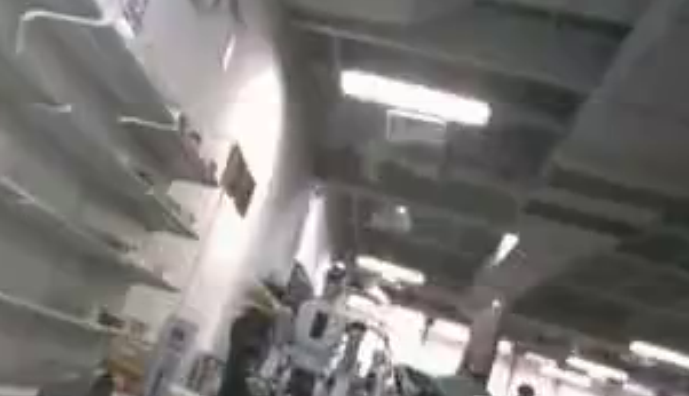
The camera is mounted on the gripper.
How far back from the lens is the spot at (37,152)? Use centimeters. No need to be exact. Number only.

307

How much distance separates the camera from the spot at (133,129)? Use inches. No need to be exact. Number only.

155

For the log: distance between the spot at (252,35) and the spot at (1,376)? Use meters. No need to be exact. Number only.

3.34

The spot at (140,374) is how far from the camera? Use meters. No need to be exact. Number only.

4.70

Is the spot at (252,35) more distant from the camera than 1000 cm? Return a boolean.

False

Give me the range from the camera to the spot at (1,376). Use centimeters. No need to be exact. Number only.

318

